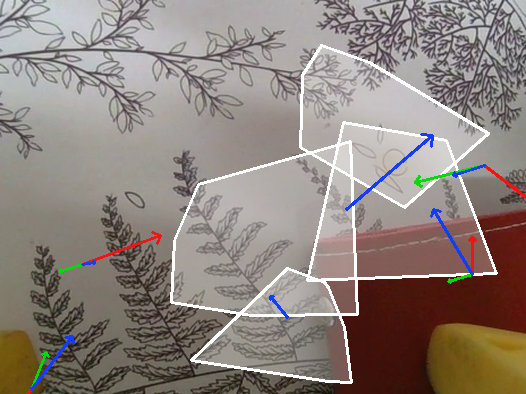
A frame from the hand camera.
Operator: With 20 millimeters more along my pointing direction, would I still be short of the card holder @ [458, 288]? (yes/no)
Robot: no
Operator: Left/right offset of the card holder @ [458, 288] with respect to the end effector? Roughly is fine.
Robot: right 49 millimeters
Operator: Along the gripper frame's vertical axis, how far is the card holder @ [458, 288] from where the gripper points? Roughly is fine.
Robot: up 6 millimeters
